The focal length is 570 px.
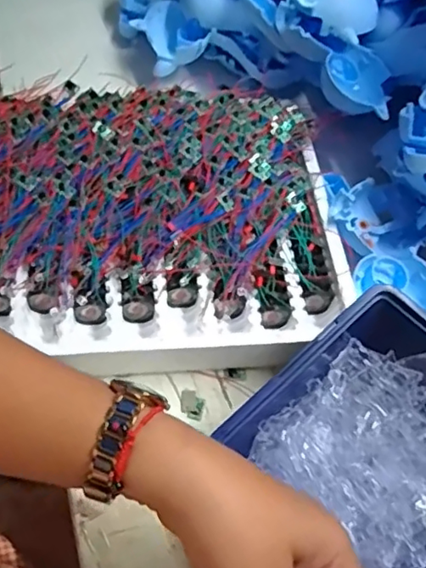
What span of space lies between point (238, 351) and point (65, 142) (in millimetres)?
211

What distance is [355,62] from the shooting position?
511mm

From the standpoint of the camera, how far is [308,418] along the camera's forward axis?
1.198 ft

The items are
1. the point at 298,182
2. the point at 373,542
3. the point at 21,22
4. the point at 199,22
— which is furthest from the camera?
the point at 21,22

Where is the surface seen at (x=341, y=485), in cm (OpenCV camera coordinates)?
(8.0, 12.6, 35.0)

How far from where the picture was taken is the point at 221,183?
1.435ft

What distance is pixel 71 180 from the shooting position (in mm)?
427

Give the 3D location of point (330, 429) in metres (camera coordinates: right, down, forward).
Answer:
(0.075, 0.095, 0.364)

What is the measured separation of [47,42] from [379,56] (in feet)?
1.26

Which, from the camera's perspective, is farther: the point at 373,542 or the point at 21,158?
the point at 21,158

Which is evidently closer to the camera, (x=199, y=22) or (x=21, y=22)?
(x=199, y=22)

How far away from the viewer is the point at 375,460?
35.8 centimetres

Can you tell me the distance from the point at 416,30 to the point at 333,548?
43.4cm

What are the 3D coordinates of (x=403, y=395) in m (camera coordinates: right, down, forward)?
(0.124, 0.073, 0.371)

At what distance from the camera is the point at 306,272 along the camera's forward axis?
0.43 meters

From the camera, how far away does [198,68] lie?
0.59m

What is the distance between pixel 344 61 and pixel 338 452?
1.106ft

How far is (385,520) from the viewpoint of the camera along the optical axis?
0.33 metres

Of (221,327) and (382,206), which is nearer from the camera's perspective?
(221,327)

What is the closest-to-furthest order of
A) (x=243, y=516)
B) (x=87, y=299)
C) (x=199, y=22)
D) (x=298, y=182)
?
(x=243, y=516)
(x=87, y=299)
(x=298, y=182)
(x=199, y=22)

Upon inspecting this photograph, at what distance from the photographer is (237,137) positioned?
46.0 cm

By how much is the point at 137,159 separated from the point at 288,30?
169mm

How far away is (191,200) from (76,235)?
0.293 feet
